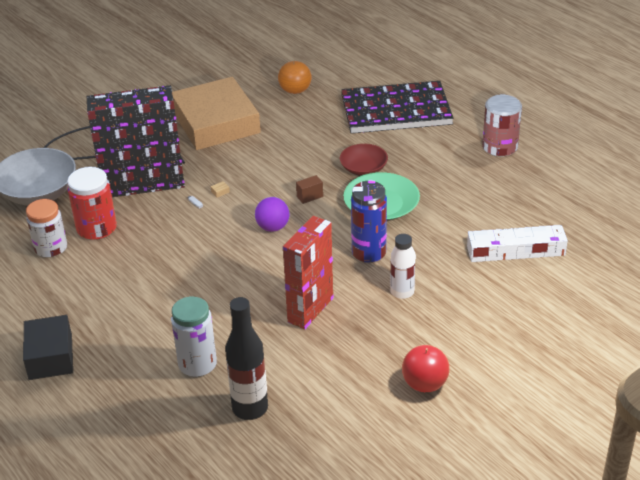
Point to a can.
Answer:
(501, 125)

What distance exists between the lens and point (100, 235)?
2.228m

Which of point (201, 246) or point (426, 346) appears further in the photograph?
point (201, 246)

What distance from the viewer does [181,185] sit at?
7.713ft

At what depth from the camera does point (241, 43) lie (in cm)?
278.6

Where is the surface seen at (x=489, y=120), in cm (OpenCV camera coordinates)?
(34.5, -24.3, 236.0)

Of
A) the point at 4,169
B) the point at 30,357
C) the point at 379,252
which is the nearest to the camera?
the point at 30,357

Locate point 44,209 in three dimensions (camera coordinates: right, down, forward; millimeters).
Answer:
(-512, -57, 2155)

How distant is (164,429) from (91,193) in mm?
522

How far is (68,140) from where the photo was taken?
249.7cm

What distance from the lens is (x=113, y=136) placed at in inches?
88.44

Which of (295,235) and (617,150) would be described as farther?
(617,150)

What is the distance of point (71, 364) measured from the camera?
1956mm

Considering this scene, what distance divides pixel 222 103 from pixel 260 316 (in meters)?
0.619

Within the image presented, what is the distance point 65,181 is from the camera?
92.91 inches

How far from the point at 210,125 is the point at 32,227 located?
0.467m

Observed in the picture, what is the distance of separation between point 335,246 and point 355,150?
0.290 meters

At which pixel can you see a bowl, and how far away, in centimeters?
[35, 175], 238.8 centimeters

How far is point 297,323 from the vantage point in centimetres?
203.4
